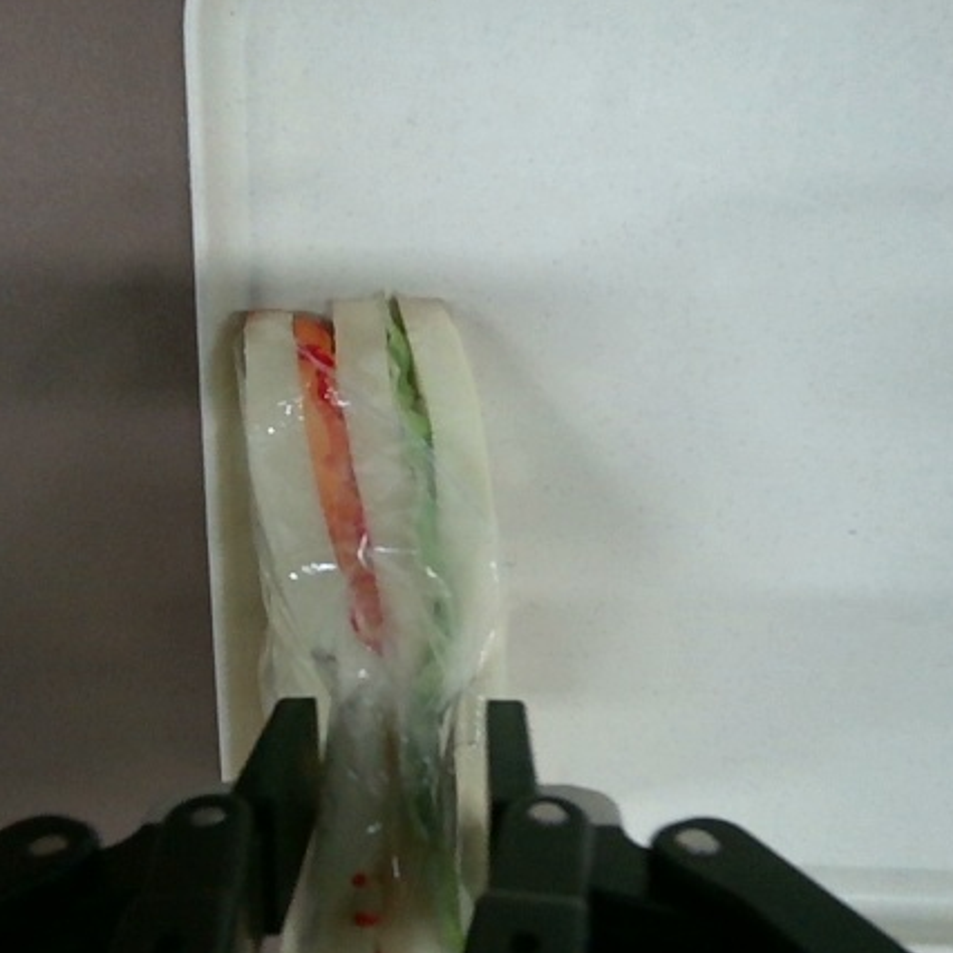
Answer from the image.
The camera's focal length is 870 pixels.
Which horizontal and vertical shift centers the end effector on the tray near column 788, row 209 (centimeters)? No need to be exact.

Move 9 cm right and 10 cm up to align with the tray.

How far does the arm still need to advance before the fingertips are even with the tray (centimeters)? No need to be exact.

6 cm or so.

